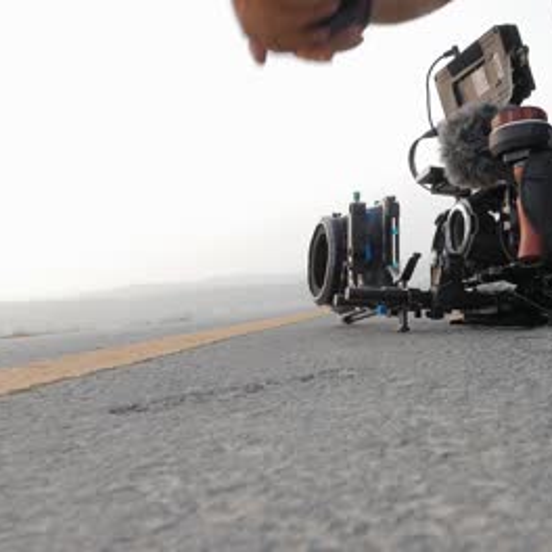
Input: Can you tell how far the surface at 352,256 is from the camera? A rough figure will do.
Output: Close to 1.6 metres.
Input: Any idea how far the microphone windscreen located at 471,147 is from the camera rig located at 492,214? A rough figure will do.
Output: roughly 0.1 metres
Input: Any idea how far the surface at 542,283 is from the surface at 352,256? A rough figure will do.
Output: Looks like 0.4 metres.
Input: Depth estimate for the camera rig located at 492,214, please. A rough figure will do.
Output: About 1.4 metres from the camera.
